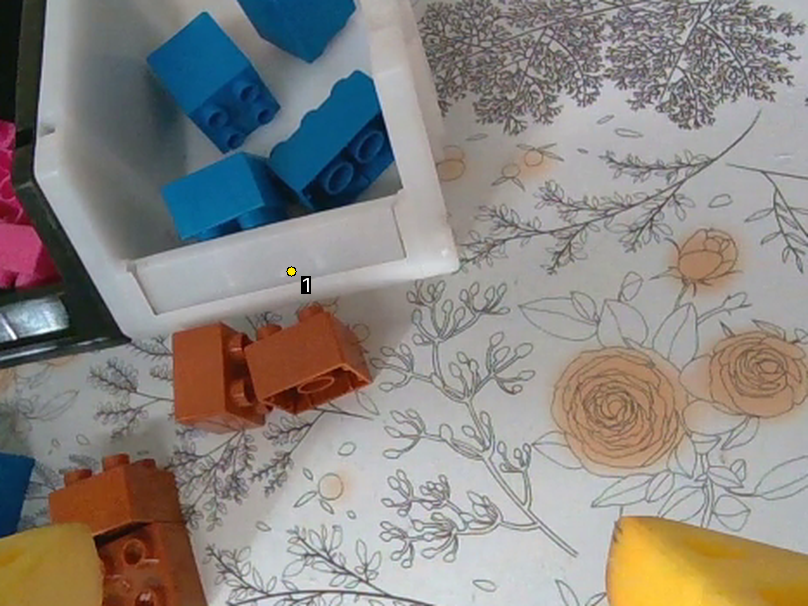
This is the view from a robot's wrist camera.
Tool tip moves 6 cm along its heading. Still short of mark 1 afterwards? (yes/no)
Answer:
yes
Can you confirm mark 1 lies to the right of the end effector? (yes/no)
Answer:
no
